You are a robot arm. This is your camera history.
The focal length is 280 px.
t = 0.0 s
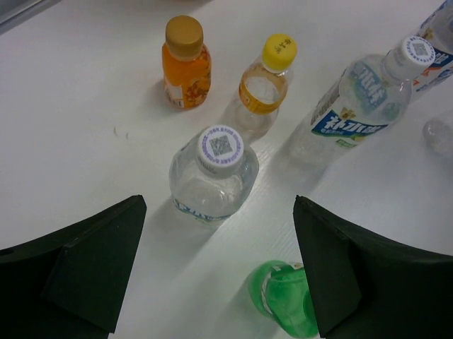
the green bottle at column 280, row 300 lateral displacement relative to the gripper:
49 mm right
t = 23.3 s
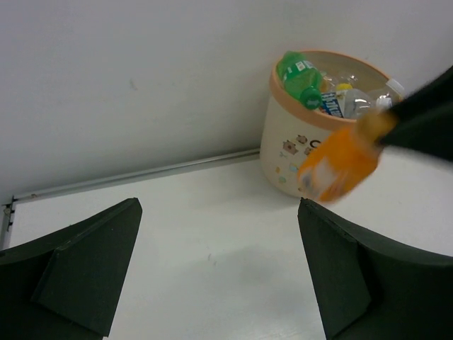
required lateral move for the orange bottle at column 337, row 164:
Right
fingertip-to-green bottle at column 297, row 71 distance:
385 mm
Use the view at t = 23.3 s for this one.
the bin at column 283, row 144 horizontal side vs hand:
Right
